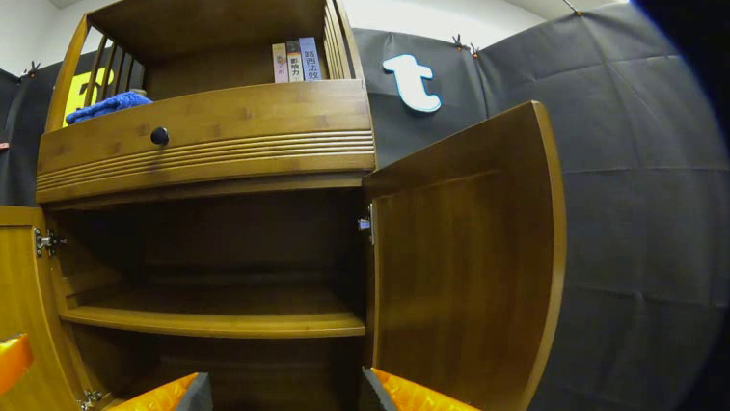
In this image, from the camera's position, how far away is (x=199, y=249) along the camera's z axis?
29.09 inches

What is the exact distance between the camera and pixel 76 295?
377 millimetres

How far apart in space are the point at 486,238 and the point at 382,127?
96.8cm

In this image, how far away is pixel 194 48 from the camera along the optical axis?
72.5 cm

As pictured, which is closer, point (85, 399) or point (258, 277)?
point (85, 399)

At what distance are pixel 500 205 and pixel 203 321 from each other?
1.481ft

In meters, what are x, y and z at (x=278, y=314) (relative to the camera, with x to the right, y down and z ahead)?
(-0.137, 0.204, 0.464)

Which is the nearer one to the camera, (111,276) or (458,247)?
(458,247)

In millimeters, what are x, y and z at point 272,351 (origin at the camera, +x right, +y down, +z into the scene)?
(-242, 469, 750)

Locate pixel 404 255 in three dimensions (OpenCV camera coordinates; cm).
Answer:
(4.1, 5.6, 30.9)

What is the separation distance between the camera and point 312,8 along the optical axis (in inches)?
25.74

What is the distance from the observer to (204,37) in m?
0.682

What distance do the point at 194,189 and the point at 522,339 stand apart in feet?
1.369

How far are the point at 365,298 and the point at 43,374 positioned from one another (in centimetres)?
57.3

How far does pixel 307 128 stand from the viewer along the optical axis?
402 mm

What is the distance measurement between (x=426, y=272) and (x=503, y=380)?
0.132m

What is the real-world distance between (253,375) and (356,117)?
0.759m

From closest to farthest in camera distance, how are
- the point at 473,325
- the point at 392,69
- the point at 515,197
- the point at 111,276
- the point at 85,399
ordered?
1. the point at 515,197
2. the point at 473,325
3. the point at 85,399
4. the point at 111,276
5. the point at 392,69

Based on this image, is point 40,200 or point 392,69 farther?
point 392,69

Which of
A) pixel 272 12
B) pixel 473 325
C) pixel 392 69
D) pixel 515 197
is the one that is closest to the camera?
pixel 515 197

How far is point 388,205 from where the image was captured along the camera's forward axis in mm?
346

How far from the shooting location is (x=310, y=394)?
0.608 m

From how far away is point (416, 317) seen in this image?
0.276m
